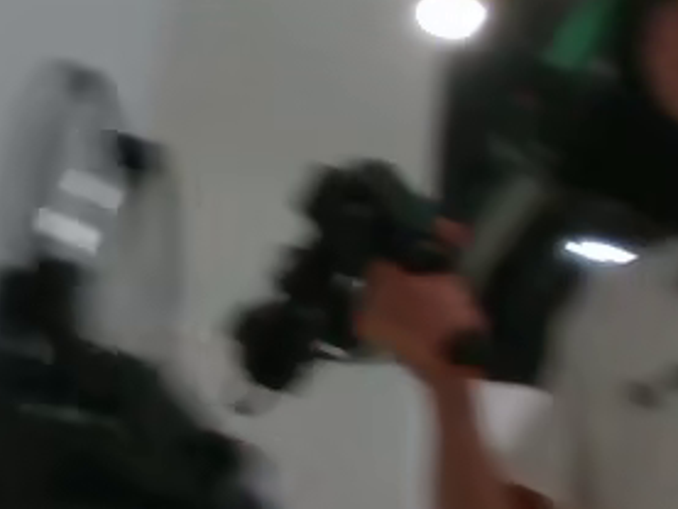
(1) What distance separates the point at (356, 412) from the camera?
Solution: Around 65.1 inches.
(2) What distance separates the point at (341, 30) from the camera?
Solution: Around 82.7 inches.
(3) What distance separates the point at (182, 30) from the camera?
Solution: Around 82.2 inches.
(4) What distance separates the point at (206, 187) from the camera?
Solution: Around 78.4 inches.
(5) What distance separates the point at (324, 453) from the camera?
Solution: Around 64.0 inches.
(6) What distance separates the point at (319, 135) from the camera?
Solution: Around 80.3 inches.
